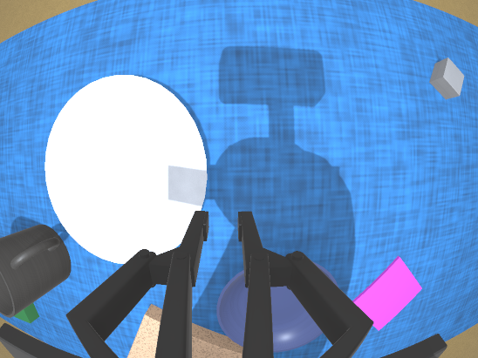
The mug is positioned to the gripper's left.
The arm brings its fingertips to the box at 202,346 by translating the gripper 2.7 cm left, 19.6 cm down and 4.0 cm forward.
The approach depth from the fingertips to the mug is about 1.3 cm.
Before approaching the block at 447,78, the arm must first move 25.6 cm right and 11.1 cm up.
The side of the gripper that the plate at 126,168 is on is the left.
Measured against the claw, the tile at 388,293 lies right.
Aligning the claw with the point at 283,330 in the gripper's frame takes 6.7 cm right and 18.5 cm down.
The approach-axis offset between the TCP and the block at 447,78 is 8.6 cm.
